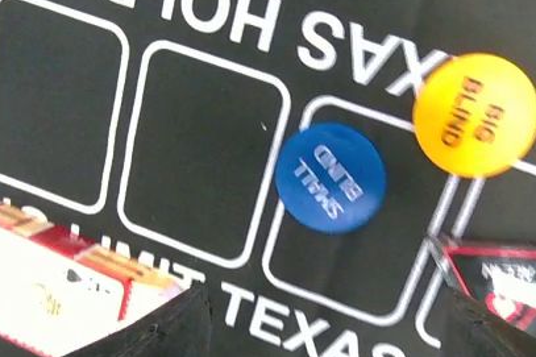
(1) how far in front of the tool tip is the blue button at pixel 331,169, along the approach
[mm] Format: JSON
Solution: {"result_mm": 86}
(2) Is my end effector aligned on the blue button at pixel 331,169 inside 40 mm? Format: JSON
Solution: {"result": true}
